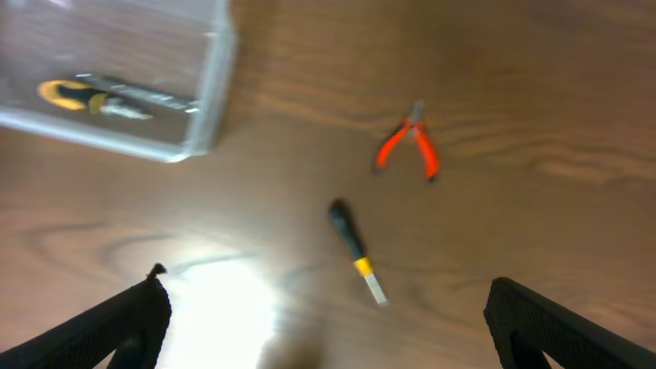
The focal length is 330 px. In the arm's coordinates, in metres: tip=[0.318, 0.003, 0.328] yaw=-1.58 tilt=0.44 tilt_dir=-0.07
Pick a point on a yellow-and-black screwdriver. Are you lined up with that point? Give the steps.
Yellow-and-black screwdriver: at (340, 214)
Where the gripper would land: (318, 212)
Error right in the picture: about 0.029 m
Error up in the picture: about -0.003 m
Picture right, in the arm's axes = (cos(yaw), sin(yaw)) = (cos(-1.58), sin(-1.58)) = (-0.009, -1.000)
Picture up, in the arm's axes = (-sin(yaw), cos(yaw)) = (1.000, -0.009)
Move = error right * picture right + error up * picture up = 0.029 * (-0.009, -1.000) + (-0.003) * (1.000, -0.009) = (-0.003, -0.029) m
New position = tip + move = (0.318, 0.003) + (-0.003, -0.029) = (0.315, -0.026) m
Distance to move = sqrt((-0.003)^2 + (-0.029)^2) = 0.029 m
Lined up (within 0.02 m)? 0.029 >= 0.02, so no
